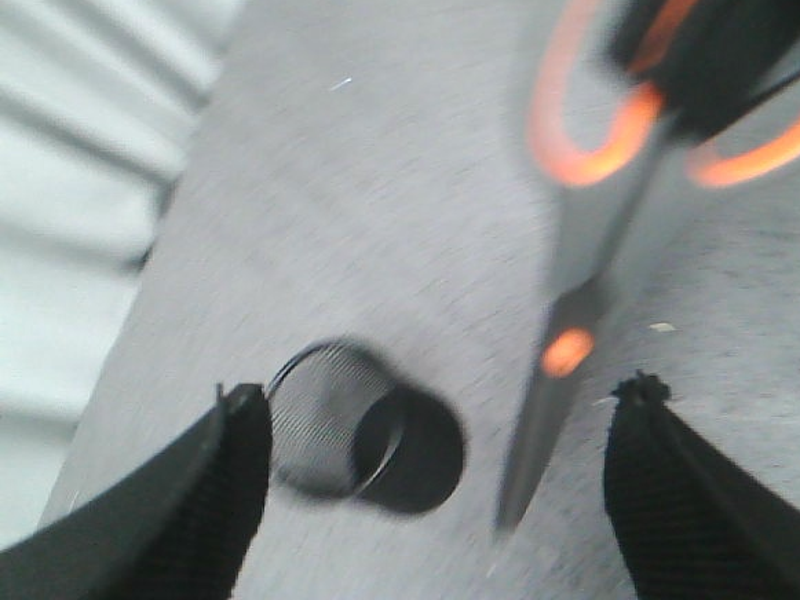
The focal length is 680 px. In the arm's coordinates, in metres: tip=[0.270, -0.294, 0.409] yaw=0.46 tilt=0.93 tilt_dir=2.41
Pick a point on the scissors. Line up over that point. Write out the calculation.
Scissors: at (585, 256)
Spot straight below the gripper: (674, 554)
Offset right in the image: about 0.014 m, ignoring height (the point only appears left of the landing spot because of the viewpoint)
Offset up in the image: about 0.066 m
Image right, in the arm's axes = (cos(yaw), sin(yaw)) = (cos(0.46), sin(0.46)) = (0.896, 0.444)
Image up, in the arm's axes = (-sin(yaw), cos(yaw)) = (-0.444, 0.896)
Move = offset right * image right + offset up * image up = 0.014 * (0.896, 0.444) + 0.066 * (-0.444, 0.896) = (-0.017, 0.065) m
Goal = tip + move = (0.270, -0.294) + (-0.017, 0.065) = (0.253, -0.229) m
Length of the move = sqrt((-0.017)^2 + 0.065^2) = 0.067 m
Lined up before the move (within 0.02 m)? 0.067 >= 0.02, so no
